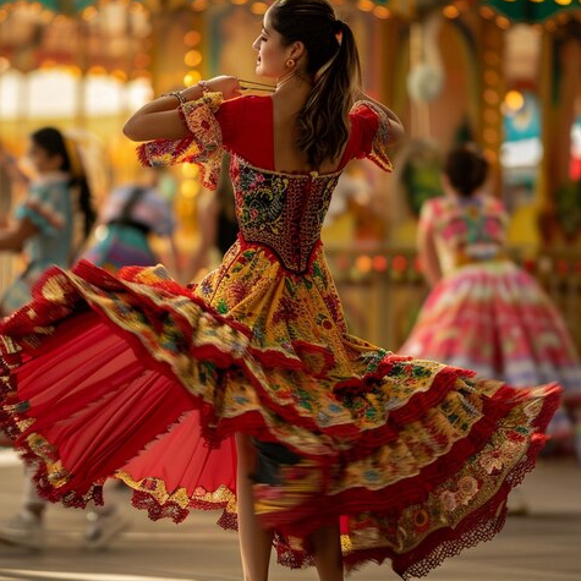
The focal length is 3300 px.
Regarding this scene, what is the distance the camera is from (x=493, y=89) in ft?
77.7

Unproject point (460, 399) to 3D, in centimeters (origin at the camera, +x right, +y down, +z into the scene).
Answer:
(48, 31, 936)

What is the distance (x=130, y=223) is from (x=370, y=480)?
29.5 ft

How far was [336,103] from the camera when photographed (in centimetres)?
945

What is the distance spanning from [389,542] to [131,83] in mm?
20738

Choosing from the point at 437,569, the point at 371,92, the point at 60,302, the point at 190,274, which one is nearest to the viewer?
the point at 60,302

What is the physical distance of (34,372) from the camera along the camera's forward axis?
9.36 metres

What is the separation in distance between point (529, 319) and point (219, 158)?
25.6ft

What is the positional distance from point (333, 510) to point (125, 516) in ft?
21.6

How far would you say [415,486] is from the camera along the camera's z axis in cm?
913

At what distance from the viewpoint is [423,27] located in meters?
23.5

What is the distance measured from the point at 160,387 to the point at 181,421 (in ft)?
1.78

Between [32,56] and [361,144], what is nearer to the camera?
[361,144]

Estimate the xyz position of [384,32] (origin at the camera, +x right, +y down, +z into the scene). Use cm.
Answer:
(67, -183, 2335)

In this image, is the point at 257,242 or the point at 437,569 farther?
the point at 437,569

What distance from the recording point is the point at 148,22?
24.0 m

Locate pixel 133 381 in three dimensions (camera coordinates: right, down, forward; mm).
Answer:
(-444, 257, 9363)

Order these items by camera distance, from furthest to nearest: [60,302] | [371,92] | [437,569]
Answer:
[371,92], [437,569], [60,302]

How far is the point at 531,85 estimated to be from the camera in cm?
2409

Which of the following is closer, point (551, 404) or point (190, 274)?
point (551, 404)

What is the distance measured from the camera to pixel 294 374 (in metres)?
9.10

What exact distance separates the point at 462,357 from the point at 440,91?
7.09 meters

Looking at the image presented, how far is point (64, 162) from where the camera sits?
15.8 meters
